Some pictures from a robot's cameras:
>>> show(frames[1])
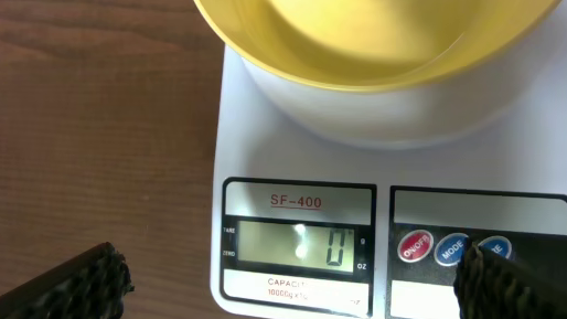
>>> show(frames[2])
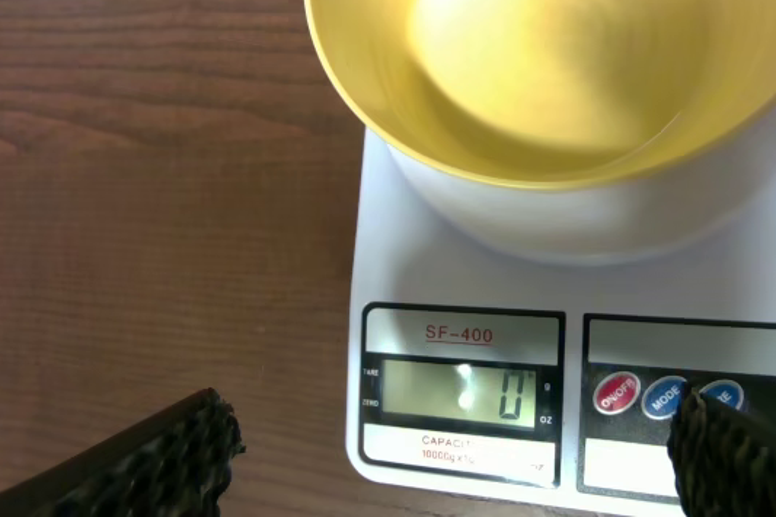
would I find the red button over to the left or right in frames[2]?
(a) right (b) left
a
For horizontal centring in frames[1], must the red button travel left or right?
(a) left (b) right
a
